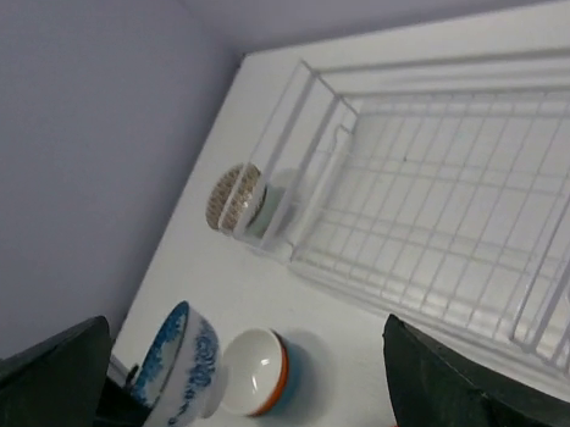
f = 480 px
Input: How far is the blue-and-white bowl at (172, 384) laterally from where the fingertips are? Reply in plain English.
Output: 6.1cm to the left.
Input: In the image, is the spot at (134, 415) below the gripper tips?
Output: Yes.
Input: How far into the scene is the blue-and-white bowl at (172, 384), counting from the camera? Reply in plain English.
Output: I'd say 35.2cm.
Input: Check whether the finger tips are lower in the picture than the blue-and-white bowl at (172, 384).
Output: No.
